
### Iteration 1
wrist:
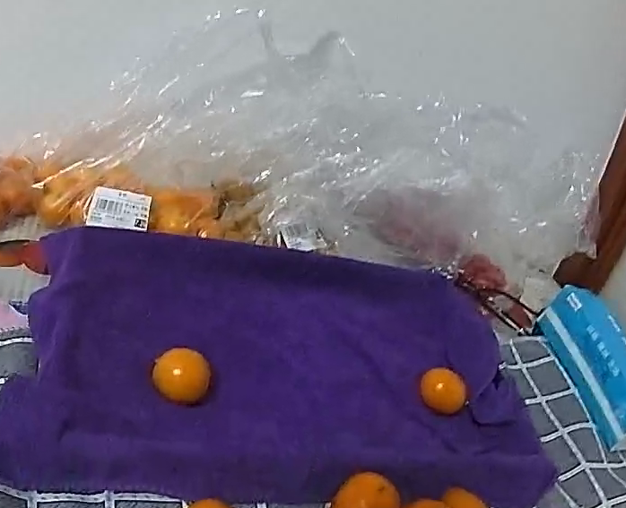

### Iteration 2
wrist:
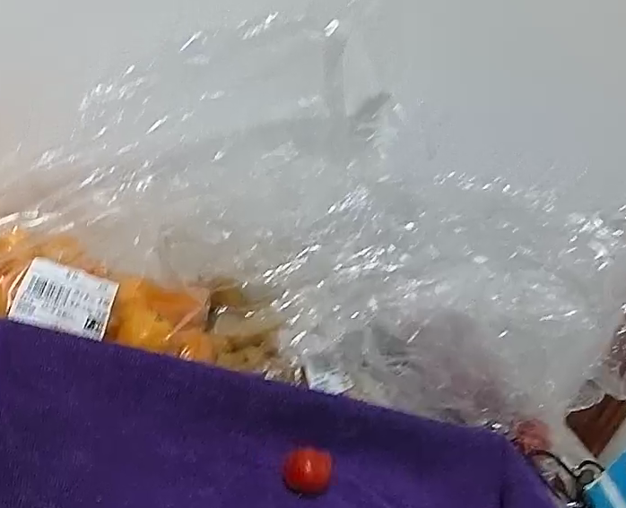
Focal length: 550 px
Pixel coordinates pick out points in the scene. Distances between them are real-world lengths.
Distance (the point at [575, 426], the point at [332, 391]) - 50 centimetres.
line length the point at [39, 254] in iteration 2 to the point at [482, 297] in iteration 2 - 26 centimetres.
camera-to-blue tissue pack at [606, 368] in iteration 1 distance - 46 centimetres.
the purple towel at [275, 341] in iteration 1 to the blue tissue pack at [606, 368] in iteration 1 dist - 32 centimetres.
